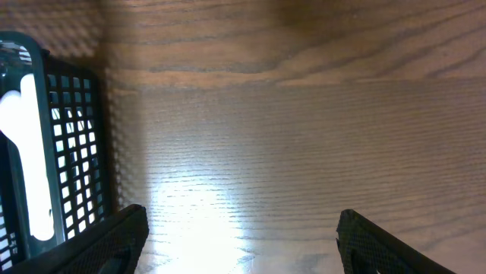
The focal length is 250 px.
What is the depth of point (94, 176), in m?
0.231
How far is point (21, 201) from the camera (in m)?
0.258
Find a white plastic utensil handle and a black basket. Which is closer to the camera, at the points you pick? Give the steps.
White plastic utensil handle: pixel (19, 109), depth ≈ 24.0 cm
Black basket: pixel (66, 84), depth ≈ 19.3 cm
Depths: 19.3 < 24.0
Answer: black basket
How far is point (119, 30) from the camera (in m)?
0.237
